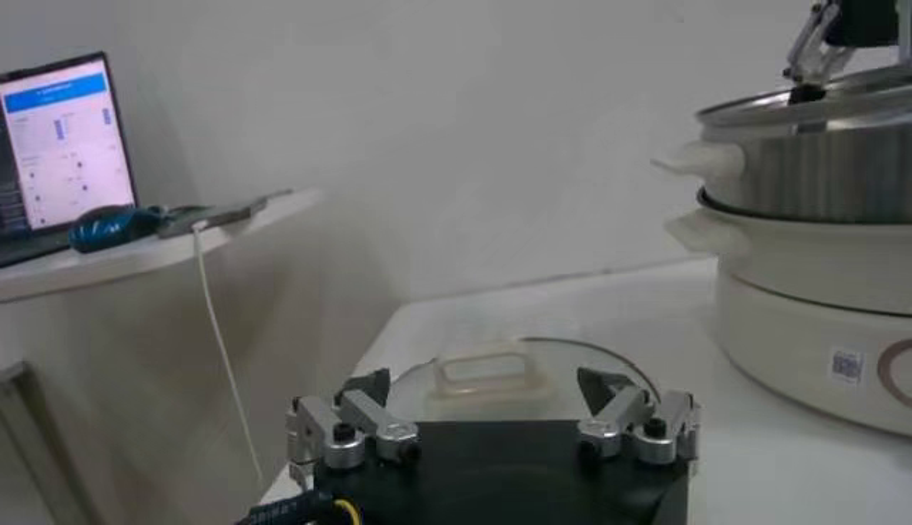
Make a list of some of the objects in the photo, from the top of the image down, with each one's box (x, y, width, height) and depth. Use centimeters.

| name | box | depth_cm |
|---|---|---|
| laptop | [0, 53, 137, 214] | 67.7 |
| white electric cooker | [654, 63, 258, 372] | 29.2 |
| stainless steel steamer pot | [654, 66, 258, 158] | 26.7 |
| smartphone | [157, 191, 134, 47] | 40.9 |
| blue computer mouse | [68, 205, 94, 48] | 43.7 |

